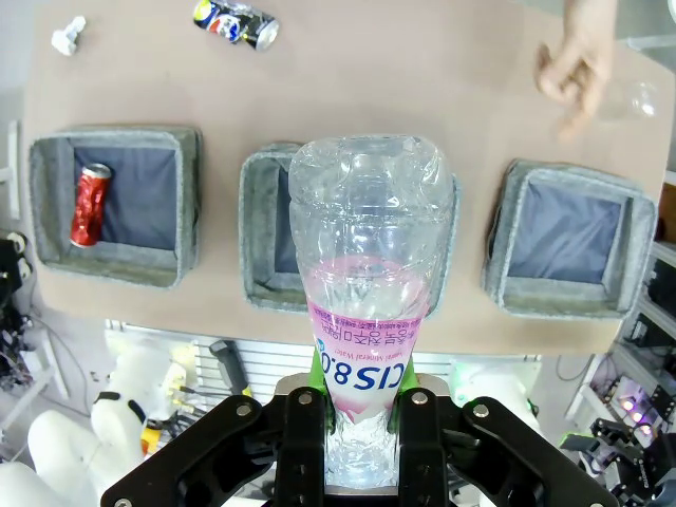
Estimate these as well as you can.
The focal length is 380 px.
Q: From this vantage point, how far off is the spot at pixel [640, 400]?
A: 1677 mm
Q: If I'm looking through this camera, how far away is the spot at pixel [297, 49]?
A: 478 mm
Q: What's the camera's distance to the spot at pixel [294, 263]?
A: 584 mm
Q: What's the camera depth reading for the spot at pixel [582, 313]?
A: 552 mm
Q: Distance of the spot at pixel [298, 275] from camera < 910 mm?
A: yes
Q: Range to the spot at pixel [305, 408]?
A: 104 mm
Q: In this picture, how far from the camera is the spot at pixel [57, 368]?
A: 1724 mm
